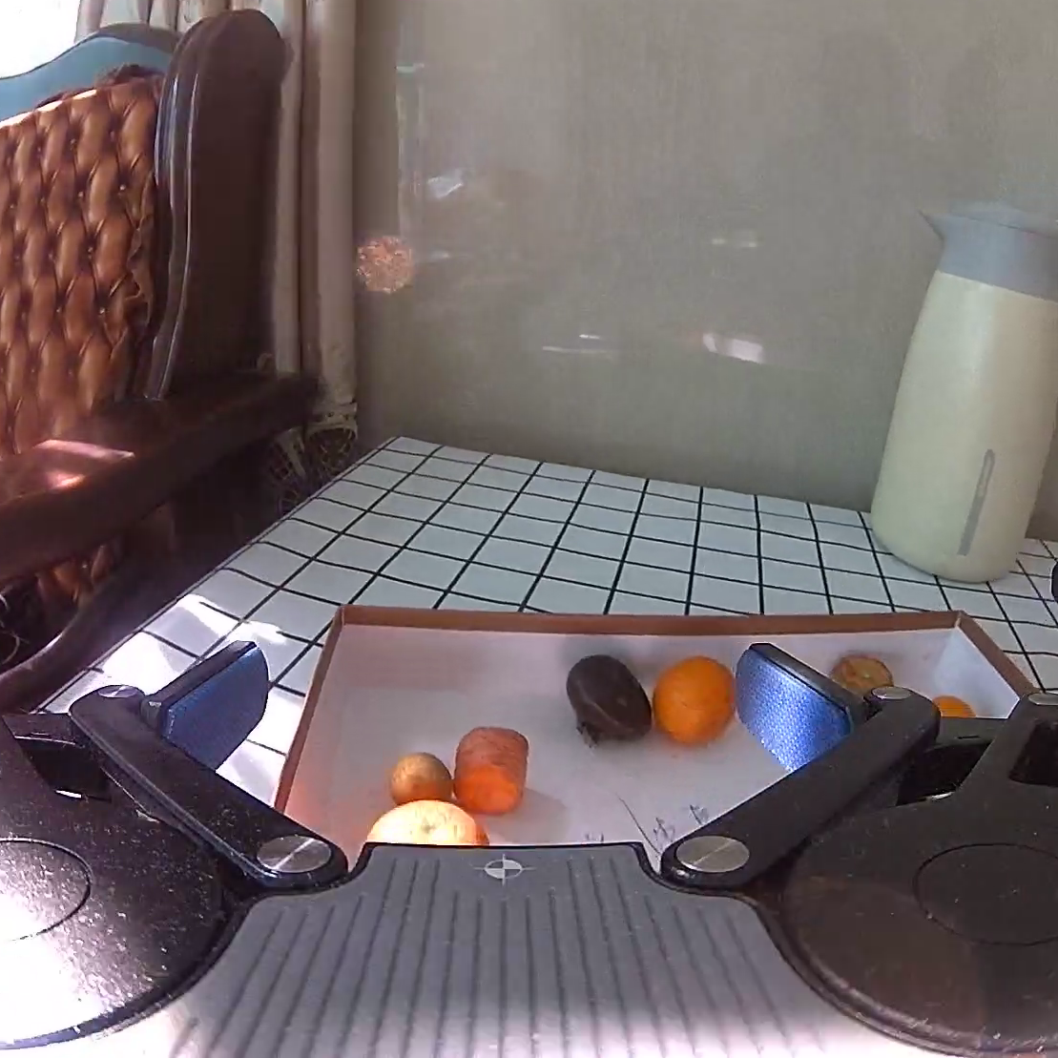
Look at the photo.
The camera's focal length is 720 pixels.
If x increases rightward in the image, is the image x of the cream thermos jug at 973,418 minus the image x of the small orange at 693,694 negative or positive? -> positive
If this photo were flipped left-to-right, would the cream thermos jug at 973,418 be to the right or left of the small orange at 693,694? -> left
